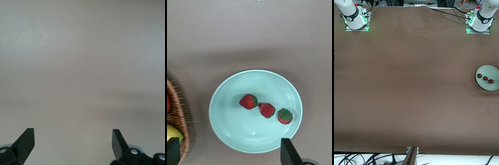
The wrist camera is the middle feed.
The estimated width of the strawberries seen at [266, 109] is 3.2 cm.
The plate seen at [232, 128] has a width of 19.7 cm.
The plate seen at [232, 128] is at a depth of 39.3 cm.
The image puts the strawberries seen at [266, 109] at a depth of 35.2 cm.
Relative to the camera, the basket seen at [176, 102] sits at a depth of 34.5 cm.
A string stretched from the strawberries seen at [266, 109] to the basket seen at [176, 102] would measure 18.5 cm.
